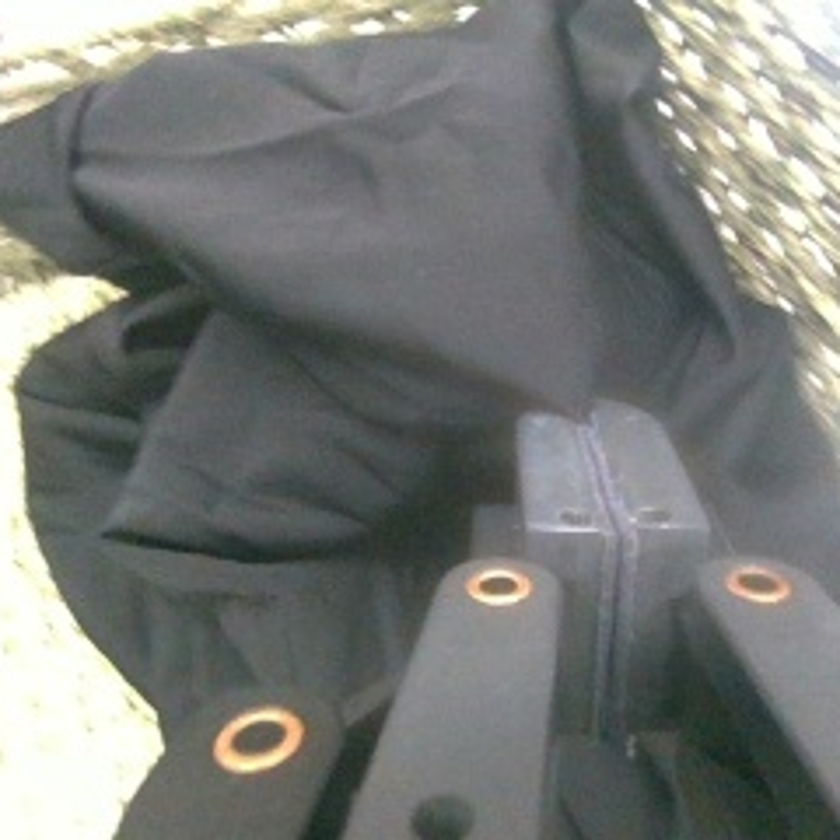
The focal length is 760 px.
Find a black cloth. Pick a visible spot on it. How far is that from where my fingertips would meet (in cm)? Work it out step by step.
Where the fingertips would meet: pixel (566, 470), depth ~ 11.4 cm
Black cloth: pixel (393, 225), depth ~ 11.9 cm
Ahead = object depth - fingertip depth = 11.9 - 11.4 = 0.5 cm
Right of the fingertips ~ -2.6 cm
Down from the fingertips ~ -3.8 cm
Straight-line distance = sqrt(ahead**2 + right**2 + down**2) = sqrt(0.5**2 + (-2.6)**2 + (-3.8)**2) = 4.6 cm
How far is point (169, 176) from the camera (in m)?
0.13
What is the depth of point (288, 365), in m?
0.14
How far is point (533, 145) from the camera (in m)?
0.12
